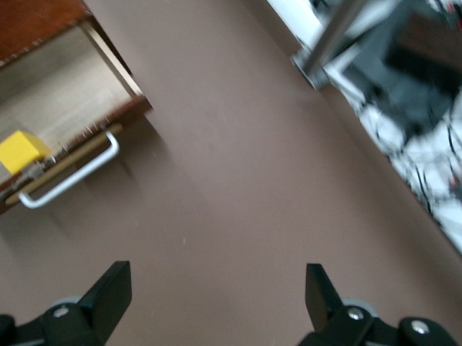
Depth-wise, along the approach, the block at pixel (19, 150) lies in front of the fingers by 281 mm.
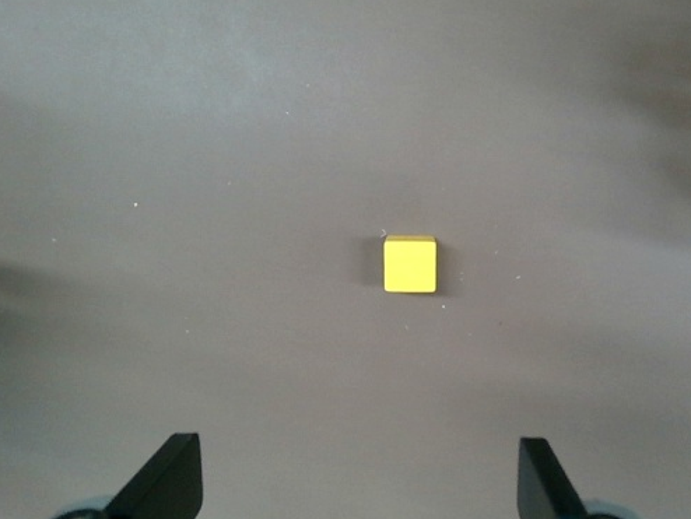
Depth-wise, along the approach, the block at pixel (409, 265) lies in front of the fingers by 360 mm.
